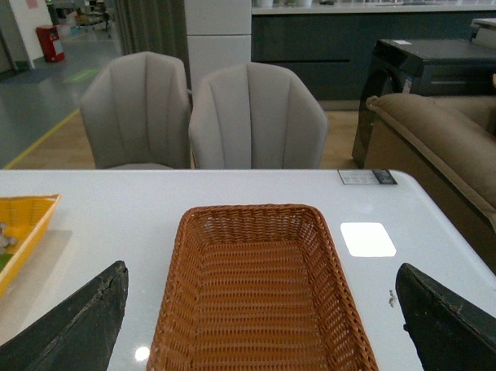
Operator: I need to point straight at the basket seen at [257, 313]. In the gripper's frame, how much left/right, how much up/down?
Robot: Right 24 mm / down 306 mm.
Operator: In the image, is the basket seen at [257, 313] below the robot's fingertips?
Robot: Yes.
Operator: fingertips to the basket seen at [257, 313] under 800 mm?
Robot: Yes.
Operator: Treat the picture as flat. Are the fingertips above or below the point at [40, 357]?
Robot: Above.
